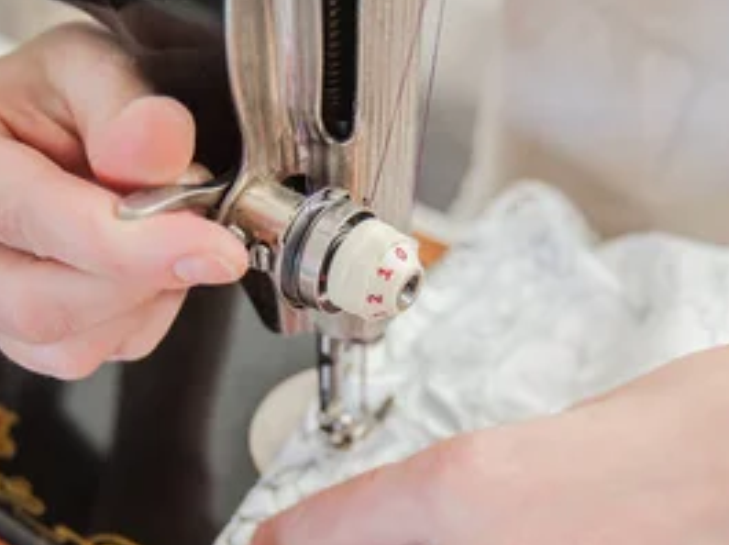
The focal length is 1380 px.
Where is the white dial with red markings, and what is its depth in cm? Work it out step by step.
Pixel: (375, 273)
Edges: (350, 312), (400, 232)
Apparent span = √((400 − 350)² + (312 − 232)²) = 94 px
Actual span ≈ 2.1 cm
Distance = focal length × actual span ÷ apparent span = 1380 × 2.1 ÷ 94 = 30.8 cm
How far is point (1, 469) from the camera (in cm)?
44.0
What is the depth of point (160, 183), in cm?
33.1
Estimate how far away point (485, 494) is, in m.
0.312
